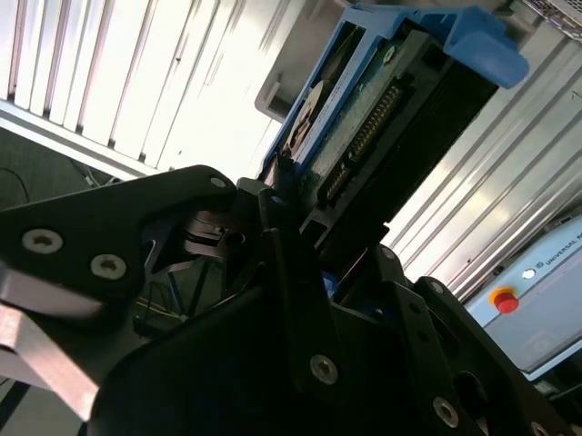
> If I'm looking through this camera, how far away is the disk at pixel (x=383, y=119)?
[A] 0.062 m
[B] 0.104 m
[B]
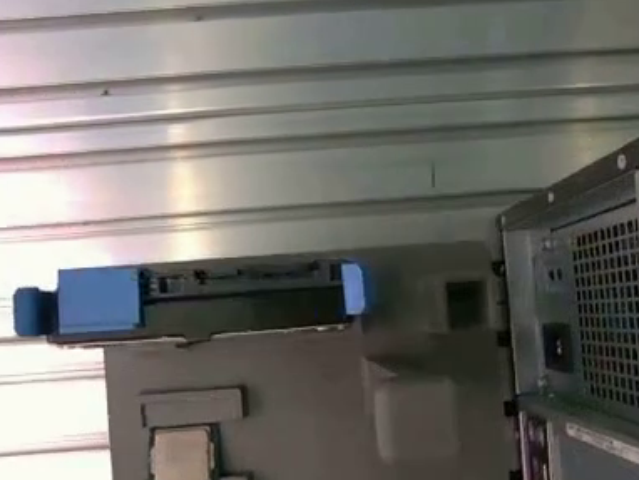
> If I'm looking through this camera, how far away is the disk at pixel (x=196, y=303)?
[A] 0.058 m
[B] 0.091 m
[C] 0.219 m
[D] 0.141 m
[C]
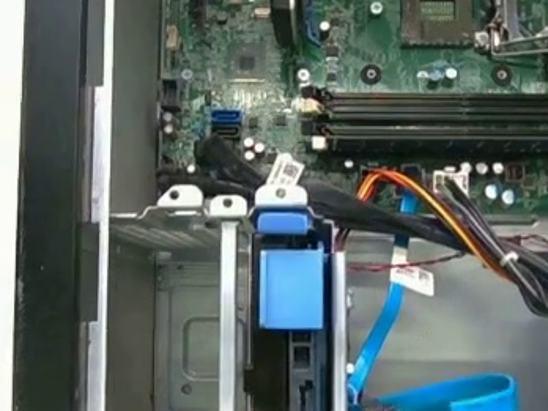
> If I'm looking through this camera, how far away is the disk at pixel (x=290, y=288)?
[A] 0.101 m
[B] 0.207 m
[B]
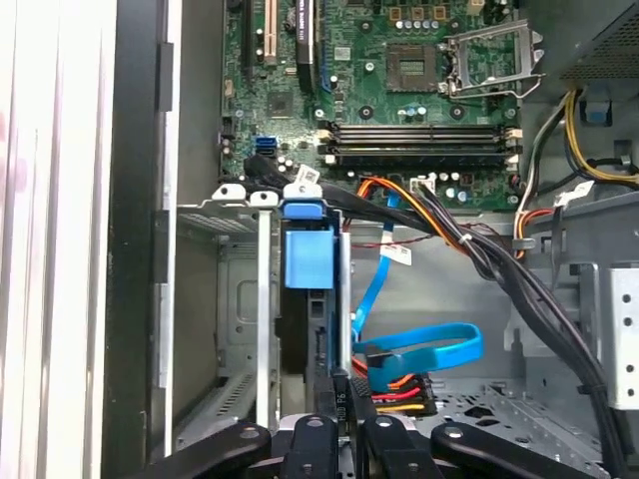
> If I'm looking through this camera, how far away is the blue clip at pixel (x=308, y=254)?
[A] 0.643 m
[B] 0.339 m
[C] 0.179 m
[C]
